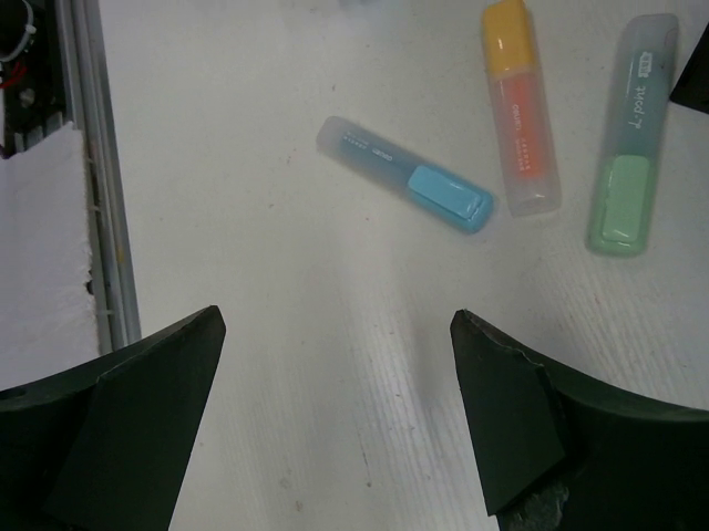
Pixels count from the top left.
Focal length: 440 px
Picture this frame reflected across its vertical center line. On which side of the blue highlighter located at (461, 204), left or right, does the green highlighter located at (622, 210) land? Left
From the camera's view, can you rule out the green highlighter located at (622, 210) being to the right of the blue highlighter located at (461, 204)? No
